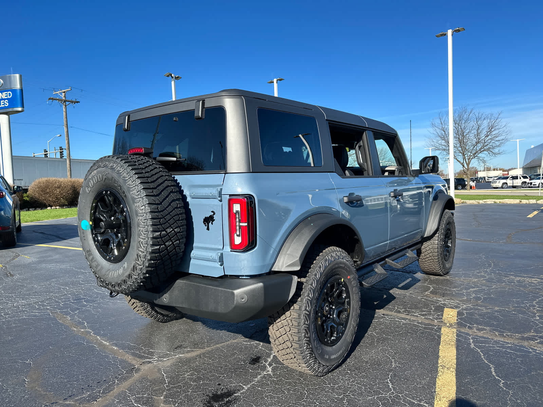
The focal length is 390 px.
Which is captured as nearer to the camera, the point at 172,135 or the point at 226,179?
the point at 226,179

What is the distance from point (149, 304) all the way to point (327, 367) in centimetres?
181

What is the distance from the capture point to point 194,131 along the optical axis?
114 inches

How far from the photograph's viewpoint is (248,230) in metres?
2.43

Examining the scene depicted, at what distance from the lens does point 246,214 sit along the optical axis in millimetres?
2410

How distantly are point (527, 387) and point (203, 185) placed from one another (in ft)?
8.43

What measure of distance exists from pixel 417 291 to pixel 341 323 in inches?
89.1

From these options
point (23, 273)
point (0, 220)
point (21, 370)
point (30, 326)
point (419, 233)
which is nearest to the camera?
point (21, 370)

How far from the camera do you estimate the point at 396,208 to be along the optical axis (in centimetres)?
415

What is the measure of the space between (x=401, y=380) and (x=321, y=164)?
5.67 feet

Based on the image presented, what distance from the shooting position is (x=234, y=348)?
11.1 ft

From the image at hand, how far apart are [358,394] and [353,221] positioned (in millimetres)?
1365

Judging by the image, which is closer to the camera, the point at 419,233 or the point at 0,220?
the point at 419,233

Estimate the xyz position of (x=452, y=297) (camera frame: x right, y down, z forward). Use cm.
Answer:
(216, 112, 464)

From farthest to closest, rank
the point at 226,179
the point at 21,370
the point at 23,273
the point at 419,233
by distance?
the point at 23,273 > the point at 419,233 > the point at 21,370 > the point at 226,179

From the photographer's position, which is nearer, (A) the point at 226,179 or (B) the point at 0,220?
(A) the point at 226,179

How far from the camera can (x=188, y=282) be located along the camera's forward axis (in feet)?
8.50

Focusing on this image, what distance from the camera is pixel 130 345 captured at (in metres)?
3.47

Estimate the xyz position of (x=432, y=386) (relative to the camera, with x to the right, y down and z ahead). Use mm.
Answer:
(1104, 1256, 2670)

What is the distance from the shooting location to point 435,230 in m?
5.25

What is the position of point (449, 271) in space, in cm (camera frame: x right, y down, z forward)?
(263, 100, 574)

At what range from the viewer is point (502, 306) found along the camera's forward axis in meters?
4.25

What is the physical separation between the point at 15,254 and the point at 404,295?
24.8ft
